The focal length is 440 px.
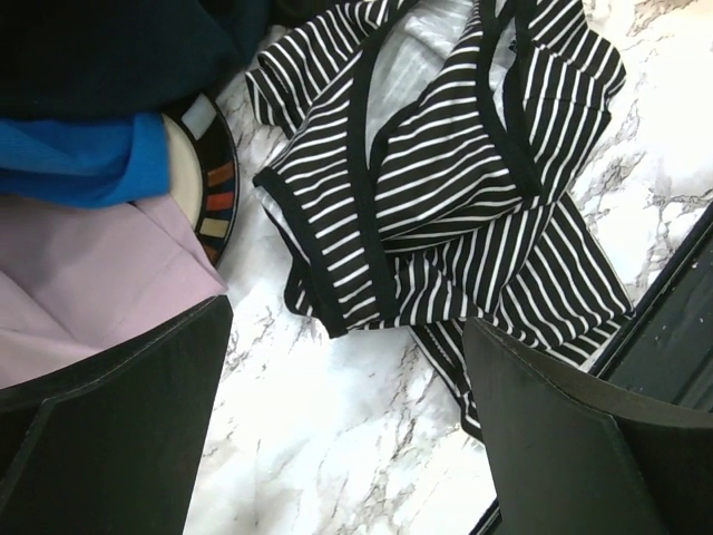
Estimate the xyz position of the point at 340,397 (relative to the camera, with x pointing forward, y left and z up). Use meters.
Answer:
(0.300, 0.013, -0.086)

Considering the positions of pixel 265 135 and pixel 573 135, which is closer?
pixel 573 135

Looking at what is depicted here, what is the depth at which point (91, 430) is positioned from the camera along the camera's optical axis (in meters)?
0.08

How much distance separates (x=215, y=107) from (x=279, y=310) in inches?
6.01

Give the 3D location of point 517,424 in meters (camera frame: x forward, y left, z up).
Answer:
(0.097, -0.035, -0.034)

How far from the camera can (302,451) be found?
0.30 meters

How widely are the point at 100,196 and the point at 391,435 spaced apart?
0.855 ft

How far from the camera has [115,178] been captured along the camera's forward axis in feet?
1.00

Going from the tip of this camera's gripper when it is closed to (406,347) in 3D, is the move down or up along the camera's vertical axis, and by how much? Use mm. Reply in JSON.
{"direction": "down", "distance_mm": 33}

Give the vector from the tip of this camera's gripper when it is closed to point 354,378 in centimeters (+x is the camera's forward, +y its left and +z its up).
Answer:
(15.2, -0.3, -5.4)

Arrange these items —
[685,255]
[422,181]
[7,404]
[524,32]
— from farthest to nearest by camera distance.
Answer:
[685,255] > [524,32] > [422,181] > [7,404]

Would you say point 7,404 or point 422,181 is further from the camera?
point 422,181

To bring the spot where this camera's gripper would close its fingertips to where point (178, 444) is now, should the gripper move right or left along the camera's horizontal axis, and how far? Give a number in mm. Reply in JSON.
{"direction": "left", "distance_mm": 41}

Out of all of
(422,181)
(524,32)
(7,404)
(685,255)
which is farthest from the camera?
(685,255)

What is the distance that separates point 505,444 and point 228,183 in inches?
10.16

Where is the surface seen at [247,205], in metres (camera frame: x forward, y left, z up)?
(0.328, 0.084, 0.051)

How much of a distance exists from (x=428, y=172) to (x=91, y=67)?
0.23 meters

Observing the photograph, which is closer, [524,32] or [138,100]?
[524,32]

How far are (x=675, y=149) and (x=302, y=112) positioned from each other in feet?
0.88

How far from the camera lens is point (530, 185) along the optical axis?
23.3cm

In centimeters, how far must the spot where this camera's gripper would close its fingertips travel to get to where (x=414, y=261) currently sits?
13.3

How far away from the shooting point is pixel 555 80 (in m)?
0.26

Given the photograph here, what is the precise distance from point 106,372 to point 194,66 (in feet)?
0.88

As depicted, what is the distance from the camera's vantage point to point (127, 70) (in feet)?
0.95

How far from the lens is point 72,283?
1.025 ft

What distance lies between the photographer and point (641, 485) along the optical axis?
0.185 feet

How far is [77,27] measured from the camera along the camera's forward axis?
0.28 metres
